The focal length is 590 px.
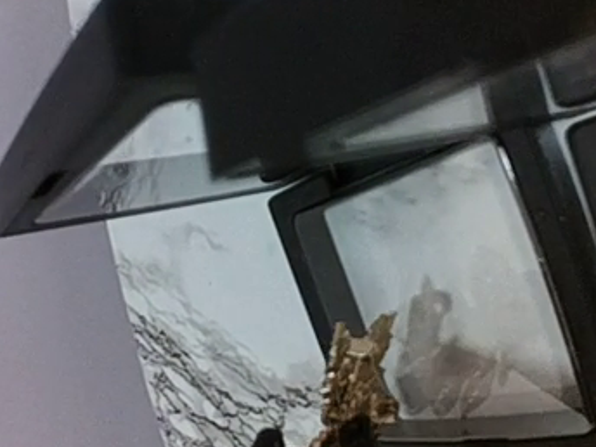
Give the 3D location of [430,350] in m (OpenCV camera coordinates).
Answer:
(0.028, 0.027, 0.122)

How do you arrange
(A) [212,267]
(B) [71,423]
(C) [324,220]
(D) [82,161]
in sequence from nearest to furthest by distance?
(D) [82,161] → (C) [324,220] → (A) [212,267] → (B) [71,423]

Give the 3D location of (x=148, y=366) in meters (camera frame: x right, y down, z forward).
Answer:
(-0.064, 0.062, 0.244)

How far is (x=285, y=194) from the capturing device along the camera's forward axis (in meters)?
0.14

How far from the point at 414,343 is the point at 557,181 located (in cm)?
5.2

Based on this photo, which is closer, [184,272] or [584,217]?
[584,217]

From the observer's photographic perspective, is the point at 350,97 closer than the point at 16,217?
Yes

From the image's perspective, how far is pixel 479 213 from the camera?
0.11m

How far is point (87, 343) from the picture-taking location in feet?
0.88

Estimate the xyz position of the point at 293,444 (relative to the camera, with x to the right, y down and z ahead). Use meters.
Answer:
(-0.002, 0.069, 0.176)

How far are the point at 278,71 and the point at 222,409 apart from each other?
0.614 ft

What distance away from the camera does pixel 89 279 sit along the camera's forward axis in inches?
10.69

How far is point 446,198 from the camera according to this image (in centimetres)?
11.1

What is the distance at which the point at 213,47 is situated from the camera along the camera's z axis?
3.9cm

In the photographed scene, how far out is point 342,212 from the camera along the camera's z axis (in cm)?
13.3

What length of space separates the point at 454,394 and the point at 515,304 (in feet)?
0.09

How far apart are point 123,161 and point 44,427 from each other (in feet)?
0.76

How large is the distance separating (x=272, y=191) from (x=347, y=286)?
0.108ft

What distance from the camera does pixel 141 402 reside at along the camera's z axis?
28.4 cm

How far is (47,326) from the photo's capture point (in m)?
0.26

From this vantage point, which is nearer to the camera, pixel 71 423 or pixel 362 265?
pixel 362 265

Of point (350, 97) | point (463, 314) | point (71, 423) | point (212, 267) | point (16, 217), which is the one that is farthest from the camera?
point (71, 423)
